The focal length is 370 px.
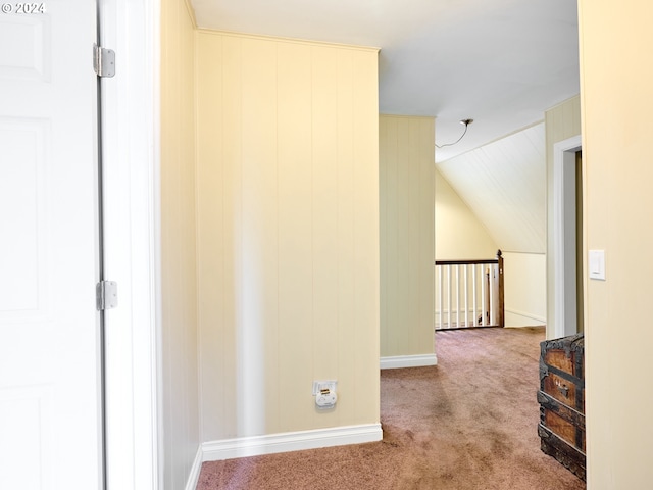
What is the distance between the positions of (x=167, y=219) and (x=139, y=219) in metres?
0.23

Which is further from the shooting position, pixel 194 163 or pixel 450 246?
pixel 450 246

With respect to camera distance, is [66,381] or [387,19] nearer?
[66,381]

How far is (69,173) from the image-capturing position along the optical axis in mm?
1156

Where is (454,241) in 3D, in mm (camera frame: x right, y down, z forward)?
(2205, -61, 6305)

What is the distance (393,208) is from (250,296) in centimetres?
193

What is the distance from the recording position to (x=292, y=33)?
211 cm

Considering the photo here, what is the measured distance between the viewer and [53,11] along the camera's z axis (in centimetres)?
115

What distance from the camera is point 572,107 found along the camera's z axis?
3.22 metres

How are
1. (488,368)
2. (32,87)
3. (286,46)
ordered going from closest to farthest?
(32,87)
(286,46)
(488,368)

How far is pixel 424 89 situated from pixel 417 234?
133cm

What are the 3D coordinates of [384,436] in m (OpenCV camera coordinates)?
(0.36, 1.20, 2.29)

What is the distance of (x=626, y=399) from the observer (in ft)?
4.33

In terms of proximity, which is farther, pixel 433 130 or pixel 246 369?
pixel 433 130

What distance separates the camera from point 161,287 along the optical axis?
1356 millimetres

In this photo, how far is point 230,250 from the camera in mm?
2107

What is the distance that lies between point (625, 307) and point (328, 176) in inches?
60.6

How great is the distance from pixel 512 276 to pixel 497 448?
4365mm

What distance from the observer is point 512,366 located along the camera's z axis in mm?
3543

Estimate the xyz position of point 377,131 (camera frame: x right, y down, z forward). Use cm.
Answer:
(32, -71, 229)

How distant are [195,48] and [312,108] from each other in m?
0.72

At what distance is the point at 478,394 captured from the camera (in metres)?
2.91

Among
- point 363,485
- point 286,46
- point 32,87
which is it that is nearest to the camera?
point 32,87
